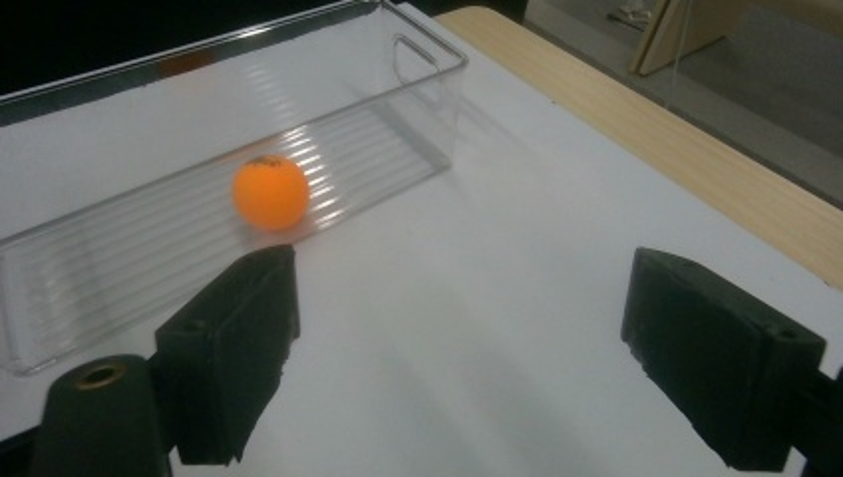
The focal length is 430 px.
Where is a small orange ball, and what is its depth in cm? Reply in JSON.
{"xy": [271, 189], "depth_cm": 22.0}
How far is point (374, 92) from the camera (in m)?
0.324
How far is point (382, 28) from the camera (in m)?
0.278
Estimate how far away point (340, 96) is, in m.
0.319
